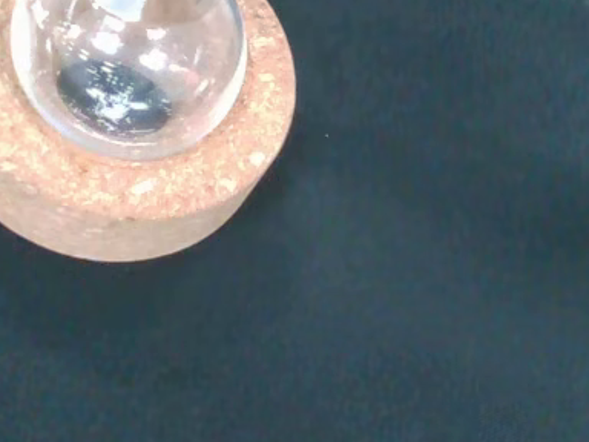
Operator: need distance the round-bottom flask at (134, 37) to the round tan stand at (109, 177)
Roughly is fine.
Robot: 0.03 meters.
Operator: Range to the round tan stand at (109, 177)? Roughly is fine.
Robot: 0.20 meters.
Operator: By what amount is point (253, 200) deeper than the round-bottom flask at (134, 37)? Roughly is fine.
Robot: 0.05 meters.
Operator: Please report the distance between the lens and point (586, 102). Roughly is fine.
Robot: 0.29 meters.
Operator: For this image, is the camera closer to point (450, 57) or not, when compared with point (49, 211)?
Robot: No.
